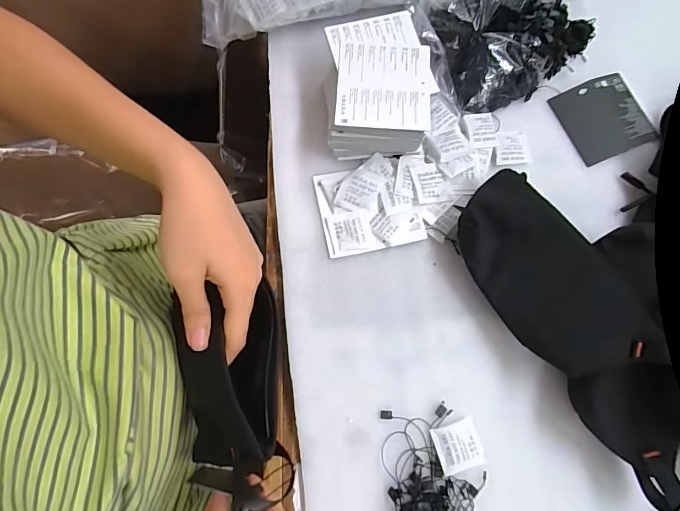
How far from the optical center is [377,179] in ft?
1.321

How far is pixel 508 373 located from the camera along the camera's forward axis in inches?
14.79

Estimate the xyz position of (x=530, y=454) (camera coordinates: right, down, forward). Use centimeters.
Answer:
(17.2, 18.0, 35.9)

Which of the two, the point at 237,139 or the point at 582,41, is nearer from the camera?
the point at 582,41

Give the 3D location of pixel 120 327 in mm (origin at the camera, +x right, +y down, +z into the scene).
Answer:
(-152, 50, 274)

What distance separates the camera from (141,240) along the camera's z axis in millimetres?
381

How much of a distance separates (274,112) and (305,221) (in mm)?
137

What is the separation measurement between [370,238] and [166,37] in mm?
764

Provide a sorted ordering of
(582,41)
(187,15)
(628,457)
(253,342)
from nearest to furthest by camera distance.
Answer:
(253,342) → (628,457) → (582,41) → (187,15)

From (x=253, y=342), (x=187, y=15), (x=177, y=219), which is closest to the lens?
(x=177, y=219)

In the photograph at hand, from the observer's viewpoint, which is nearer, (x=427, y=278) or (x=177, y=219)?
(x=177, y=219)

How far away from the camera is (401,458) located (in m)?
0.351

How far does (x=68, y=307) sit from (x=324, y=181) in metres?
0.248

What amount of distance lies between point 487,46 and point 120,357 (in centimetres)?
44.9

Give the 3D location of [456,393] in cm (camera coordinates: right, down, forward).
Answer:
(10.9, 12.9, 36.9)

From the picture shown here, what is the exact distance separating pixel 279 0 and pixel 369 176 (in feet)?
0.720

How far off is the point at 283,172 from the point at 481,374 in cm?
28.4

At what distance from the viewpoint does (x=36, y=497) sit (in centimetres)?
22.2

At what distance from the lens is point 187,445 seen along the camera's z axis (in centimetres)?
32.3

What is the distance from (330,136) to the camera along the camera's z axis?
1.284 ft

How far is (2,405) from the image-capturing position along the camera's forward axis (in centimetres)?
20.5

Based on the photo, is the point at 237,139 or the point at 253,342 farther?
the point at 237,139

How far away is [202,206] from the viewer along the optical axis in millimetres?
252
